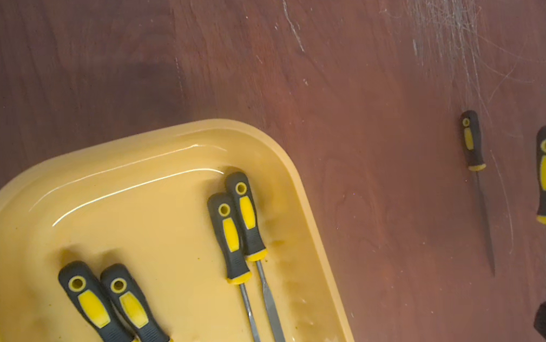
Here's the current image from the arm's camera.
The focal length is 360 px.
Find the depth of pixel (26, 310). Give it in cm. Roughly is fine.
It's about 22cm away.

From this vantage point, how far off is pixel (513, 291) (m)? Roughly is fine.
0.38m from the camera.

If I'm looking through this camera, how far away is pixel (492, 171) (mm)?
Pixel (492, 171) sits about 391mm away.

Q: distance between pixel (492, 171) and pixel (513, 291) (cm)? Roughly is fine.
That's roughly 13cm.

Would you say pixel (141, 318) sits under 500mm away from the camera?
Yes

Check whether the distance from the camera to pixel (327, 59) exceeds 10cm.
Yes

